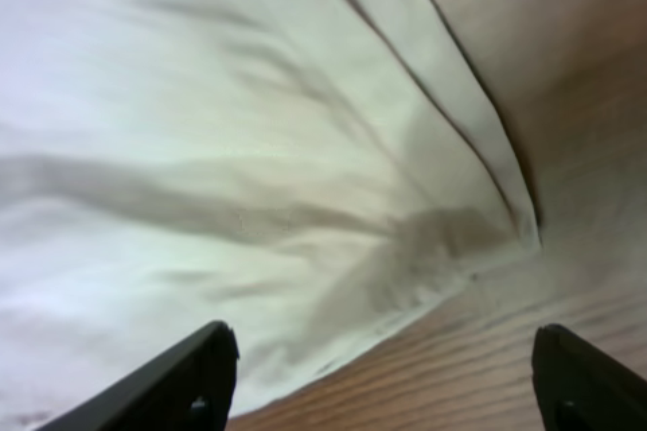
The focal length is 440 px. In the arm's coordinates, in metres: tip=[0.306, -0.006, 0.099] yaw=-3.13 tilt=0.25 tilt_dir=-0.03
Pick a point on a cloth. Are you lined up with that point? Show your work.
Cloth: pixel (236, 160)
Going straight down, the gripper lands at: (446, 171)
Gap right in the picture ~ -0.104 m
Gap up in the picture ~ -0.006 m (as if seen from straight overhead; perspective puts the point's pixel above the landing spot)
Picture right, in the arm's axes = (cos(yaw), sin(yaw)) = (cos(-3.13), sin(-3.13)) = (-1.000, -0.012)
Picture up, in the arm's axes = (-sin(yaw), cos(yaw)) = (0.012, -1.000)
Move = gap right * picture right + gap up * picture up = -0.104 * (-1.000, -0.012) + (-0.006) * (0.012, -1.000) = (0.104, 0.007) m
New position = tip + move = (0.306, -0.006) + (0.104, 0.007) = (0.410, 0.001) m
Distance to move = sqrt(0.104**2 + 0.007**2) = 0.104 m
Lined up (within 0.02 m)? 0.104 >= 0.02, so no
